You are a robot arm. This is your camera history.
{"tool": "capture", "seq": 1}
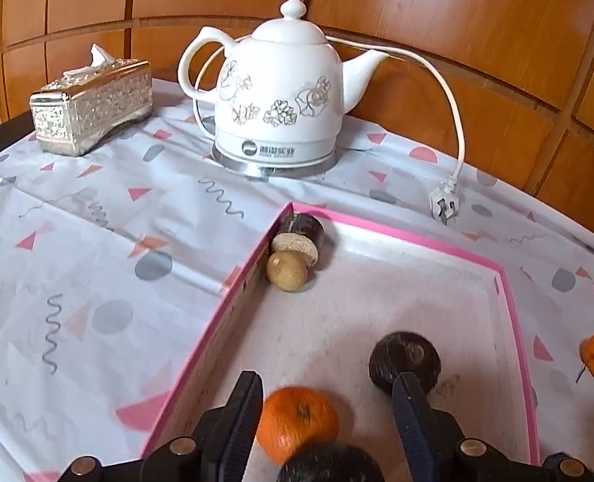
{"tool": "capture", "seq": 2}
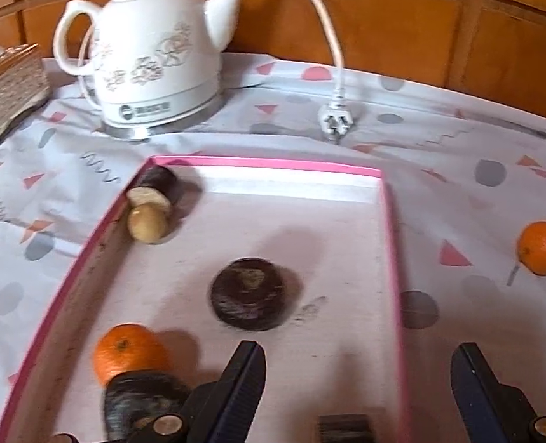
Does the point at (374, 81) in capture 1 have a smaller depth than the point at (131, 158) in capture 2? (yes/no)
No
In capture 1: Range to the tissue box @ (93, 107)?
15 in
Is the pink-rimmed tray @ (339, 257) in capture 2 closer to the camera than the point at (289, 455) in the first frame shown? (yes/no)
No
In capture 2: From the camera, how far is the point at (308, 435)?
7 in
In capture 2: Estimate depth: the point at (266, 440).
7 in
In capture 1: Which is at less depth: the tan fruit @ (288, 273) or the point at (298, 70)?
The tan fruit @ (288, 273)
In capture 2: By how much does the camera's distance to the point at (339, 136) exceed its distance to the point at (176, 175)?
4 in
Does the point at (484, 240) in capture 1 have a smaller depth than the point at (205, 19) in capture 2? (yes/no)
Yes
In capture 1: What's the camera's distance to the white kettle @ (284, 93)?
13 in
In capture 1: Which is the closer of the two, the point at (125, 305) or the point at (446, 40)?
The point at (125, 305)
